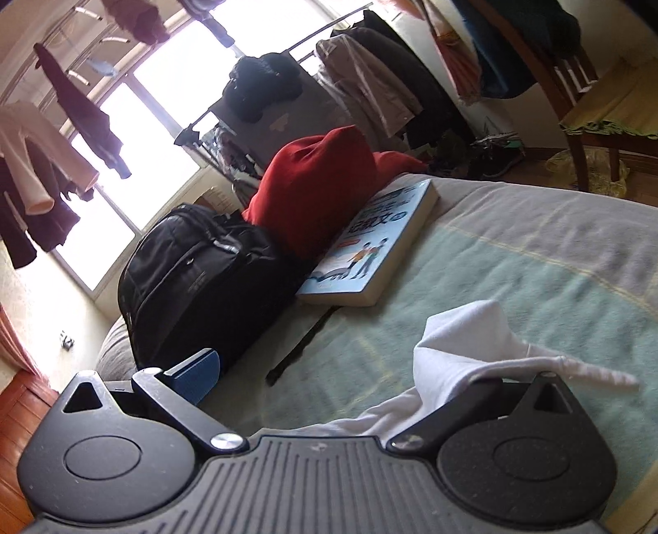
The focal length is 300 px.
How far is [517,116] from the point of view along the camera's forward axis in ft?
3.600

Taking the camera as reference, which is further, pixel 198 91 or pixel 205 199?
pixel 198 91

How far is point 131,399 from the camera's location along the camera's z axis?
76 mm

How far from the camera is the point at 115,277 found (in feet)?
7.253

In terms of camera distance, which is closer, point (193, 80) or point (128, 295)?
point (128, 295)

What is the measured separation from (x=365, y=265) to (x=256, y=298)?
0.616ft

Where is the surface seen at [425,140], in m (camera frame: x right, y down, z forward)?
(0.618, -0.817, 1.560)

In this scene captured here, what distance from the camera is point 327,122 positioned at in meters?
1.509

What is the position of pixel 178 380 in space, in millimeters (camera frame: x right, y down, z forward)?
(-50, 35, 96)

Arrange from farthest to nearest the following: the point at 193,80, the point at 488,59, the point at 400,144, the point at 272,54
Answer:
the point at 193,80 → the point at 400,144 → the point at 272,54 → the point at 488,59

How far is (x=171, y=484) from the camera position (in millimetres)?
42

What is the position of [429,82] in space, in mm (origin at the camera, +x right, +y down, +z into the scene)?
(589, -1057, 1294)

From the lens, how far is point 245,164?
4.808 feet

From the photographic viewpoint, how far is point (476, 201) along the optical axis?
1.297 ft

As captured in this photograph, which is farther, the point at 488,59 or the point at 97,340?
the point at 97,340

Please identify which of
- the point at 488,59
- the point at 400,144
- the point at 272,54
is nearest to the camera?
the point at 488,59

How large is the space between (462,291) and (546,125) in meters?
1.323

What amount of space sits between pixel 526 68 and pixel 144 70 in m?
2.588

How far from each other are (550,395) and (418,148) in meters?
1.998

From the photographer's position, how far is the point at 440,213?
43.3 cm

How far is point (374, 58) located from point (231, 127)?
82.2cm

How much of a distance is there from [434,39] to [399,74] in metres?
0.300

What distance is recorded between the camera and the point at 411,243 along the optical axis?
426mm
